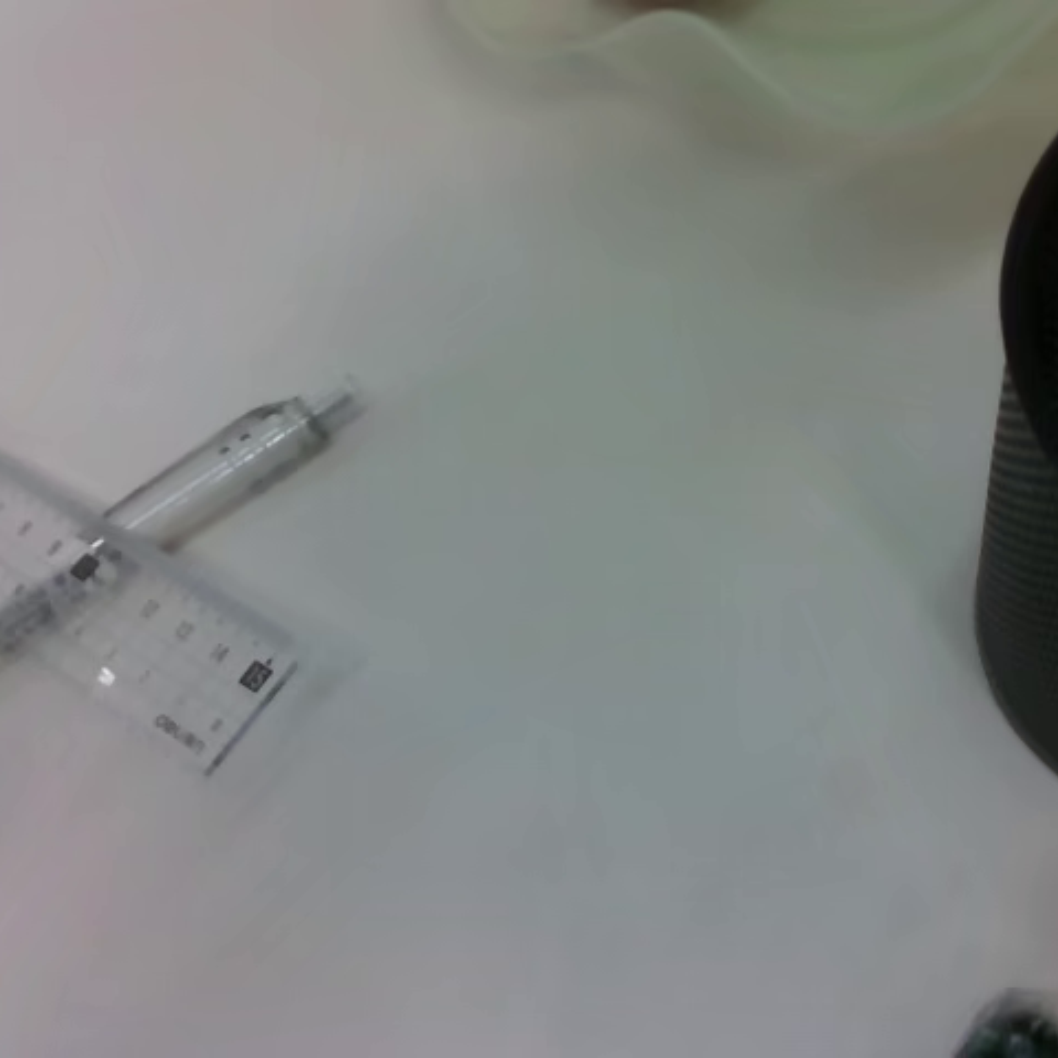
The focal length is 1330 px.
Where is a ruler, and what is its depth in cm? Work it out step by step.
Location: (181, 660)
Opposite edges: (51, 671), (132, 536)
Span in pixels = √((132 - 51)² + (671 - 536)²) = 157 px
True span ≈ 3.0 cm
Depth = focal length × true span / span in pixels = 1330 × 3.0 / 157 = 25.4 cm
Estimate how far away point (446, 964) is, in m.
0.234
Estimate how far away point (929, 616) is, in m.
0.245
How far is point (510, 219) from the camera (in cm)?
29.8
